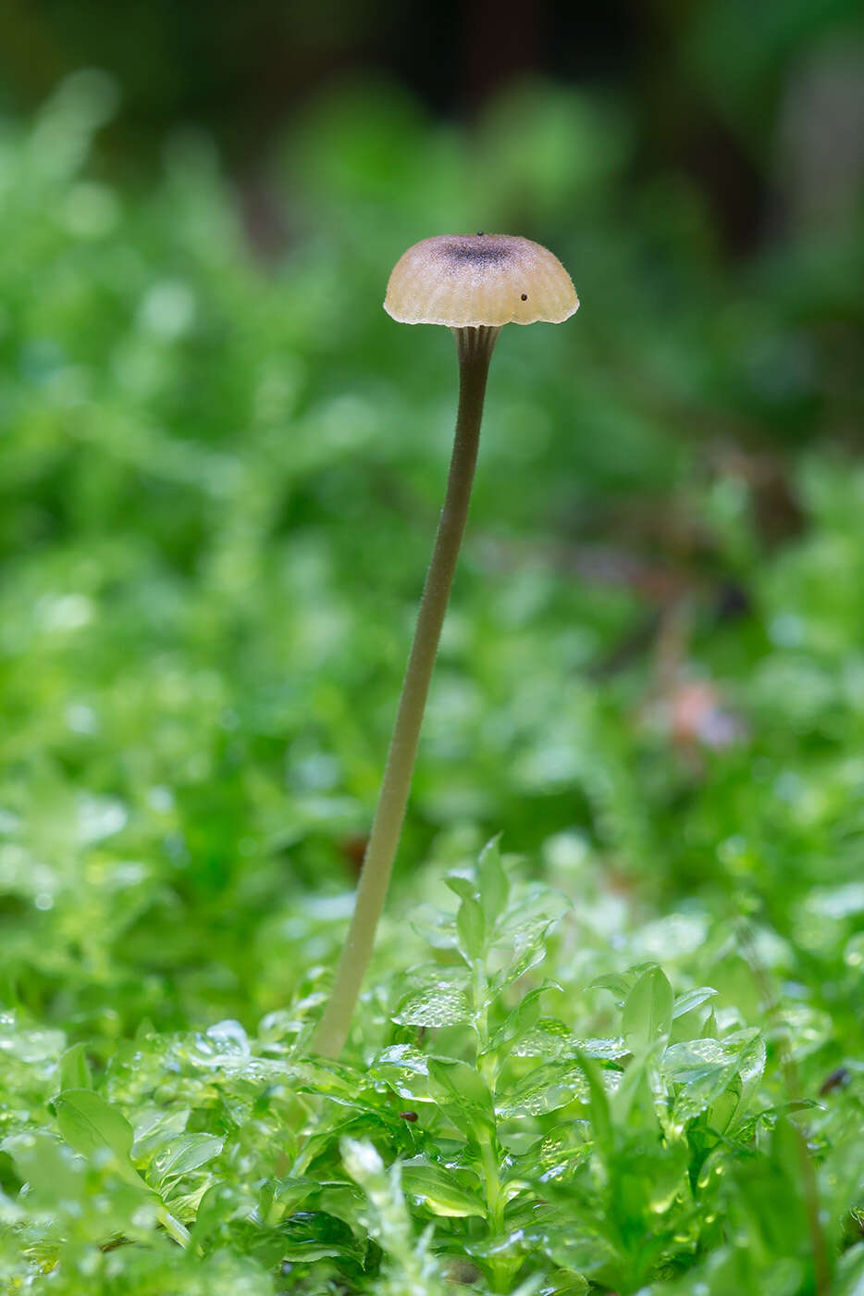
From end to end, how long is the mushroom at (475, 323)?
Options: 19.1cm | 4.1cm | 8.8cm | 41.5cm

4.1cm

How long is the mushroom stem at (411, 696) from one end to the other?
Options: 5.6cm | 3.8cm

3.8cm

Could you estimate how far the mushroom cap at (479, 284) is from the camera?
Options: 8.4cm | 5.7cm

8.4cm

